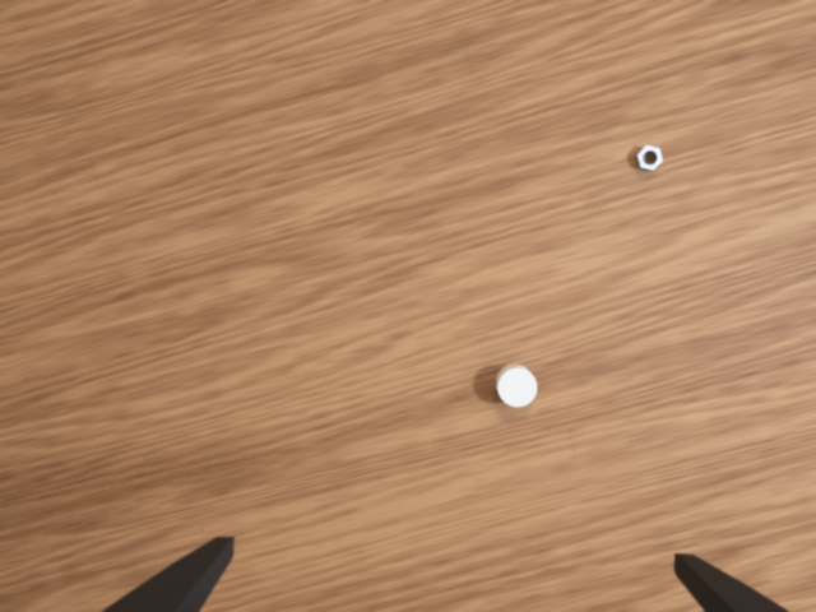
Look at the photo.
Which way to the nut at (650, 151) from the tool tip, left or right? right
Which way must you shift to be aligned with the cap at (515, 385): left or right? right
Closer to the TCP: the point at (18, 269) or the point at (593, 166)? point at (593, 166)
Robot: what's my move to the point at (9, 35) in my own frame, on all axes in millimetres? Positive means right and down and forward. -199, -180, 150
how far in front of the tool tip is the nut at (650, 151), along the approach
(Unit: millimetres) 137
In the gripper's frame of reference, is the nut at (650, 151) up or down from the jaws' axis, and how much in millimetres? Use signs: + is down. -123
